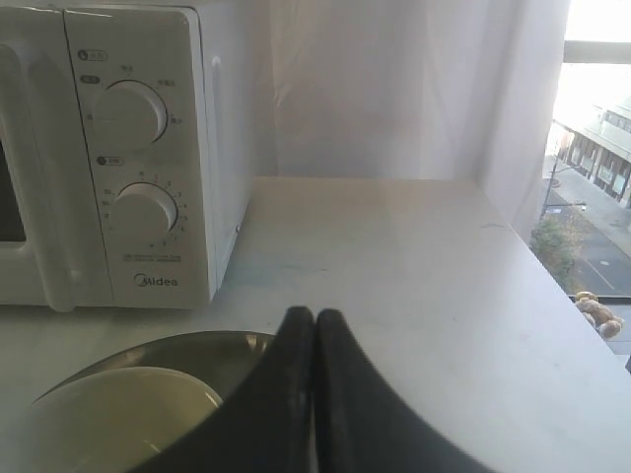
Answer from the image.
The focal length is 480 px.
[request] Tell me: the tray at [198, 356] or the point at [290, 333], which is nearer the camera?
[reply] The point at [290, 333].
